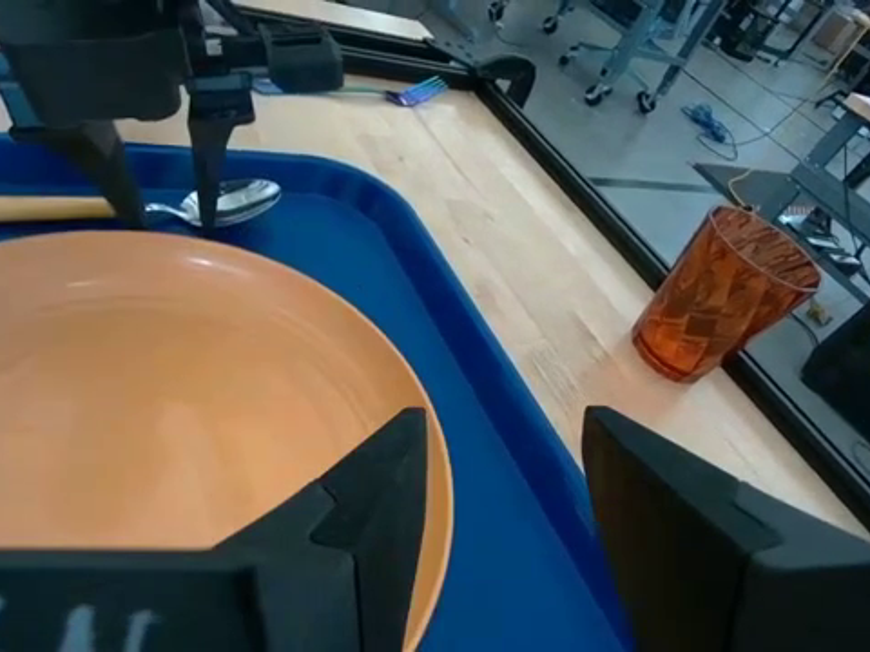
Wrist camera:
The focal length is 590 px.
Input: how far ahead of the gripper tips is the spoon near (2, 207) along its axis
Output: ~20.7 cm
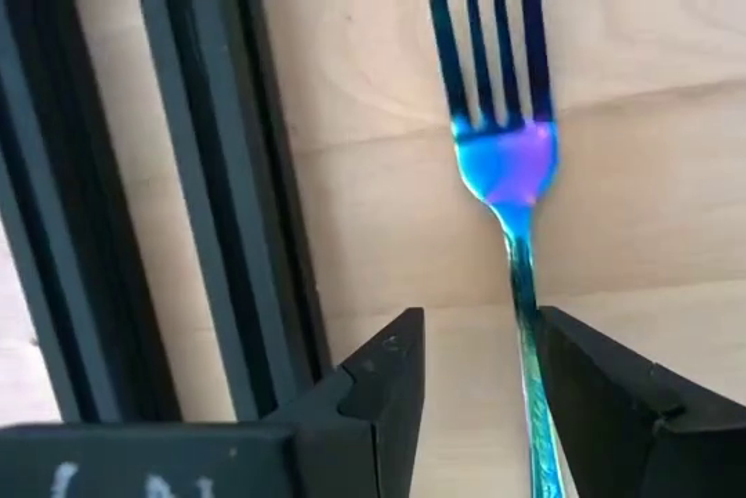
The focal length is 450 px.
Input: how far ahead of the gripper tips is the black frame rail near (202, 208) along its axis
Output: ~3.2 cm
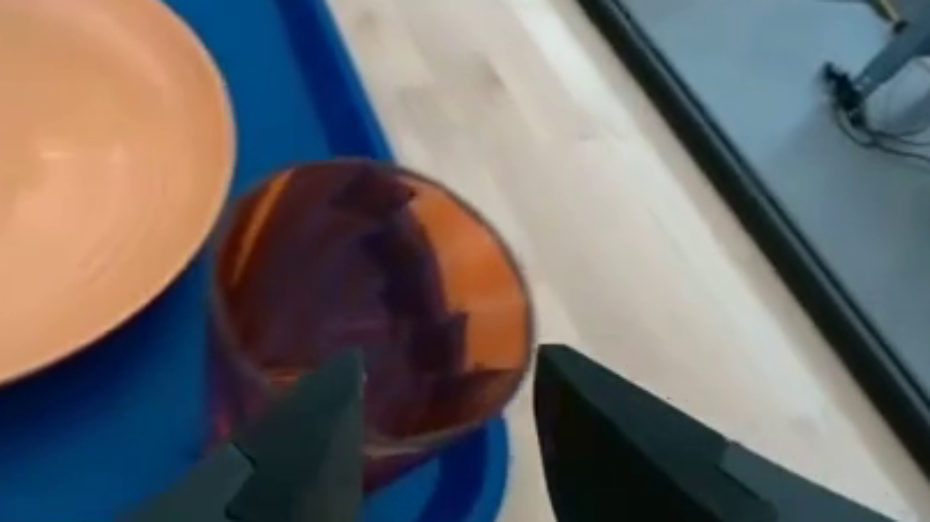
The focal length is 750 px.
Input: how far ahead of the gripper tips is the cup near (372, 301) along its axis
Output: ~10.8 cm
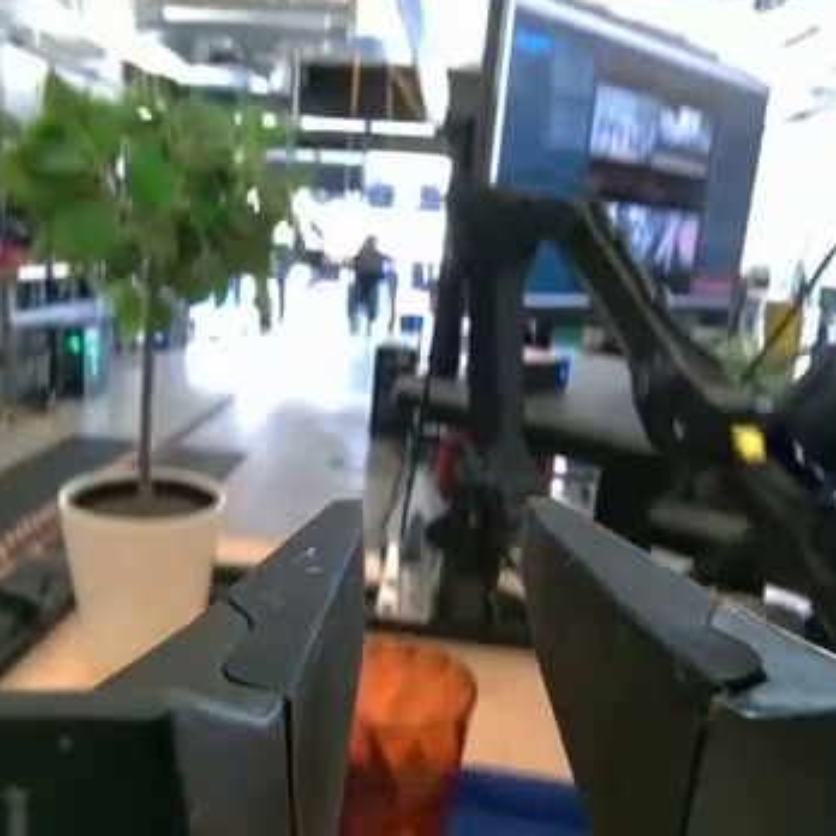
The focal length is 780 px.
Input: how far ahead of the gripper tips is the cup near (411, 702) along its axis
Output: ~27.5 cm
